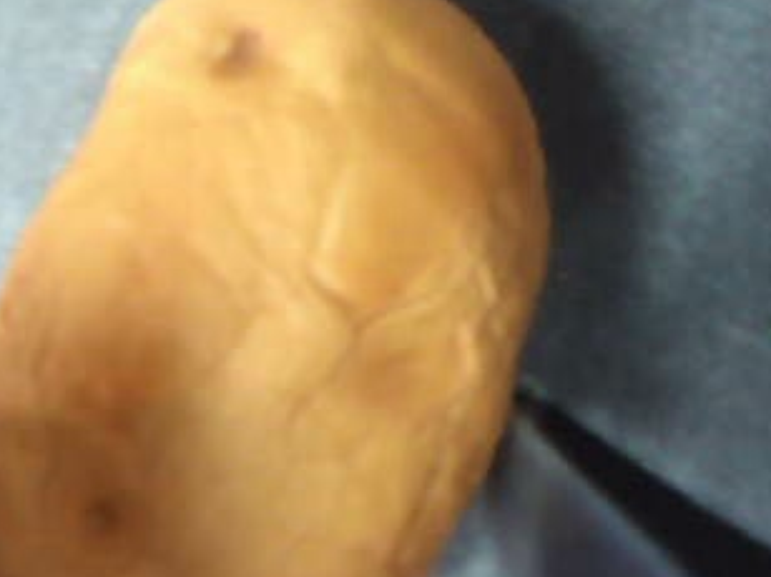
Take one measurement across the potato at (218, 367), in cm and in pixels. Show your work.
Real size ≈ 4.9 cm
Endpoints: (6, 277), (482, 479)
Size in pixels = √((482 − 6)² + (479 − 277)²) = 517 px
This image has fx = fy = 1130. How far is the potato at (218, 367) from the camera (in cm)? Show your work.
Depth = focal length × real size / size in pixels = 1130 × 4.9 / 517 = 10.7 cm
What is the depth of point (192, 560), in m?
0.10
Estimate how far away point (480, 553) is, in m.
0.15
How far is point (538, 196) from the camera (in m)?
0.11
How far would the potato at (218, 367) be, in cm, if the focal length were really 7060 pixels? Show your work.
Depth = focal length × real size / size in pixels = 7060 × 4.9 / 517 = 66.9 cm
